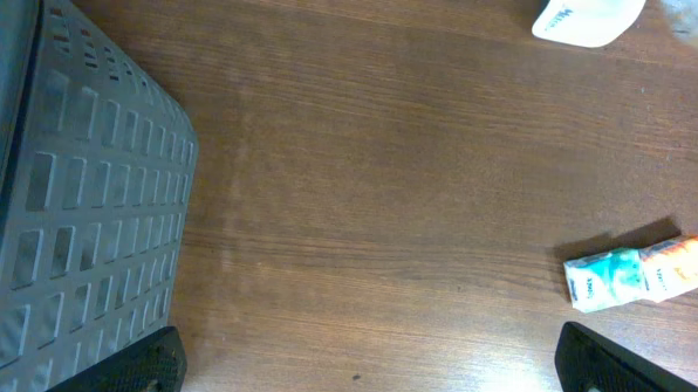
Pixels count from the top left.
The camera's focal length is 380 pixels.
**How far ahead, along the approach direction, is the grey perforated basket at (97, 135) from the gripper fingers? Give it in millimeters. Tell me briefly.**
138 mm ahead.

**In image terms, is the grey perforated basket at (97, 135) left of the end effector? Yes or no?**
yes

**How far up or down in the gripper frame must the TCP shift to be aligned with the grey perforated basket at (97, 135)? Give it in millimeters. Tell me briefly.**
Jog 18 mm up.

